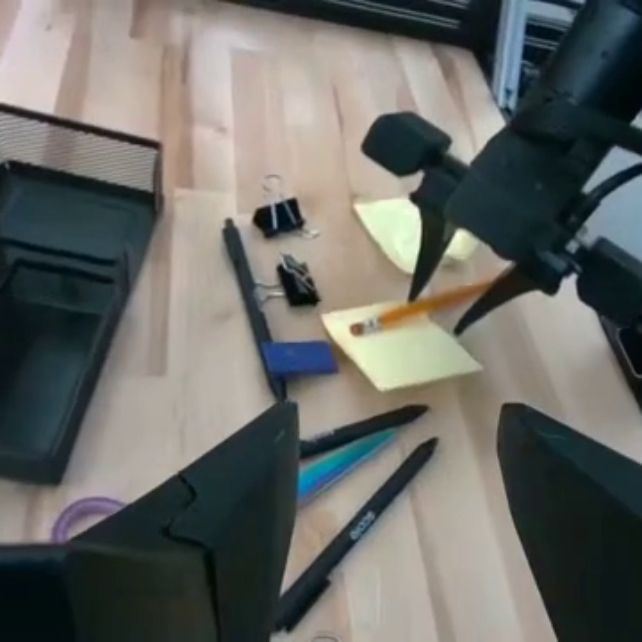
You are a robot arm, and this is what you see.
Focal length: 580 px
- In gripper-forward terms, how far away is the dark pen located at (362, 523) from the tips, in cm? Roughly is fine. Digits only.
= 15
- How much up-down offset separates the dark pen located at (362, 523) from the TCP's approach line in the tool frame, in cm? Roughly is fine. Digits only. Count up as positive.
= -14
